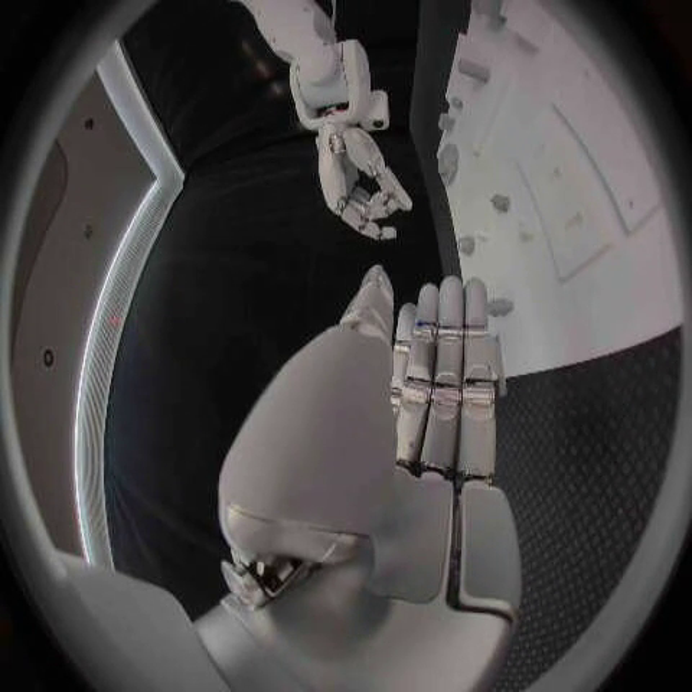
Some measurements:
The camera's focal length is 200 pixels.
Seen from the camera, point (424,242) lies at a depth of 743 millimetres.
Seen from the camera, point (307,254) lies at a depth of 752 millimetres.
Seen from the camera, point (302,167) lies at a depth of 896 millimetres.
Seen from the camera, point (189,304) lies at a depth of 722 millimetres.
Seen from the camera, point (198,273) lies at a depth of 764 millimetres.
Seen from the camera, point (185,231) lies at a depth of 855 millimetres.
